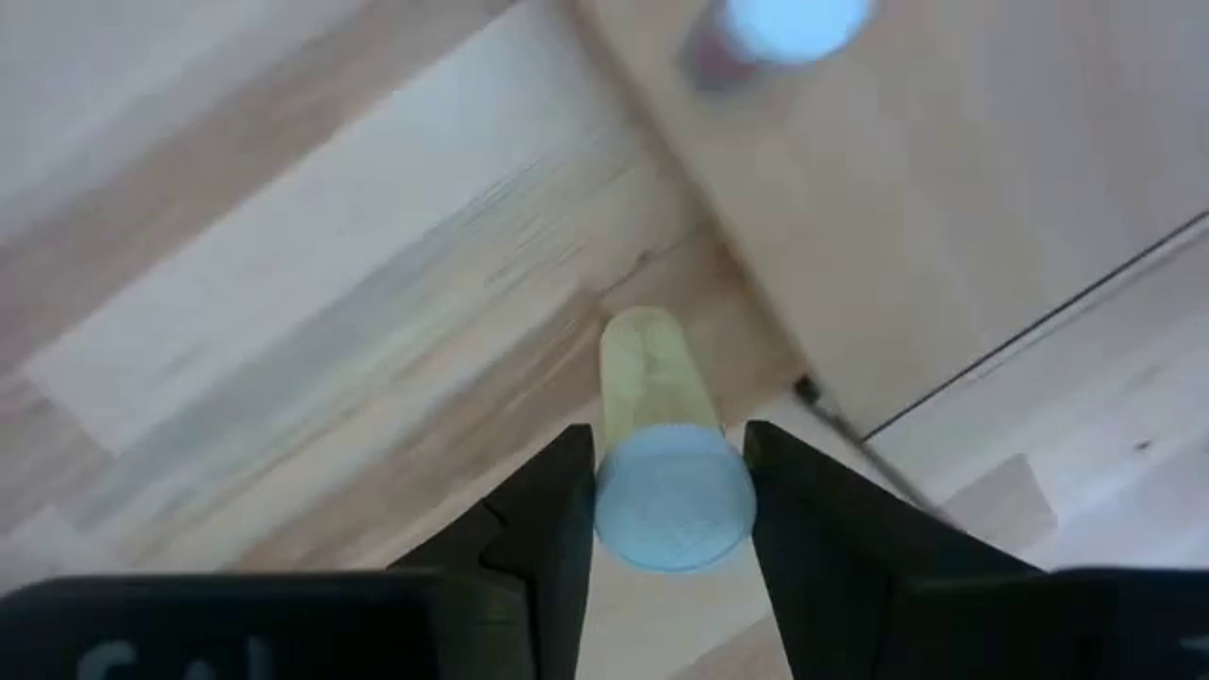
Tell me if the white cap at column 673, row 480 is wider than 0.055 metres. no
